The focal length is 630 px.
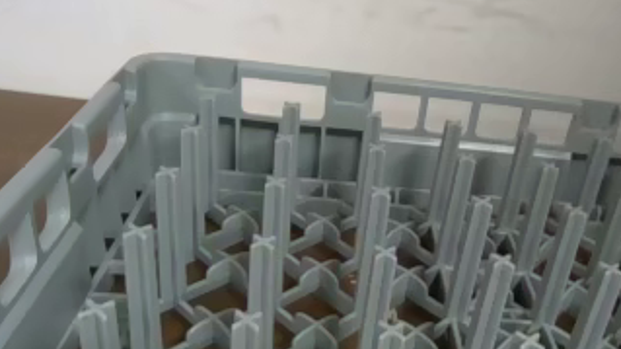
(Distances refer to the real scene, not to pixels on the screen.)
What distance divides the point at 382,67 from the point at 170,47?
7.80 inches

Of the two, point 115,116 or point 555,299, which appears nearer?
point 555,299

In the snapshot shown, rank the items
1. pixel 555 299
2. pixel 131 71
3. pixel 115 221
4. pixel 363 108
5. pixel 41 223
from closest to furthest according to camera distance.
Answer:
pixel 41 223, pixel 555 299, pixel 115 221, pixel 131 71, pixel 363 108

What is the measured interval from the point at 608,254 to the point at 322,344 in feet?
0.687

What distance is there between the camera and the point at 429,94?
0.465 meters

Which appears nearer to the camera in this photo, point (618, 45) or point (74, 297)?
point (74, 297)

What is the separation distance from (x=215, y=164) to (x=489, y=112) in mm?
279

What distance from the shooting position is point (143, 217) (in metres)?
0.428

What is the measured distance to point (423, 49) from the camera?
0.590m

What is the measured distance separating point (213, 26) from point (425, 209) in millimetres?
271

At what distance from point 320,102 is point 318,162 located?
77 millimetres

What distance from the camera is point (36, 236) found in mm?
302

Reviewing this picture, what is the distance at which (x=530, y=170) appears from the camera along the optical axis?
46.6 cm

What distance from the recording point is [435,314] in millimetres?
367

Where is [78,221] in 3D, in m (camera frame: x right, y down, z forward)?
(-0.118, 0.025, 0.346)

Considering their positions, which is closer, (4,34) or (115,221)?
(115,221)

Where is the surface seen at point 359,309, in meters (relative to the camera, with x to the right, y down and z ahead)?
(0.029, 0.076, 0.355)

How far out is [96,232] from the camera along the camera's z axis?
0.369 m

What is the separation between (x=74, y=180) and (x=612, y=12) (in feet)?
1.563

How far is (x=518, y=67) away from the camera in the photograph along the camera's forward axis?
58.8 centimetres

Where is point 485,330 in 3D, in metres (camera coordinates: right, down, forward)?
(0.087, 0.077, 0.301)

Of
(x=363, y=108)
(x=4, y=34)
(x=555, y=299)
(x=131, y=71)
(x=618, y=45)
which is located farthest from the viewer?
(x=4, y=34)

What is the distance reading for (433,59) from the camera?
0.593 m
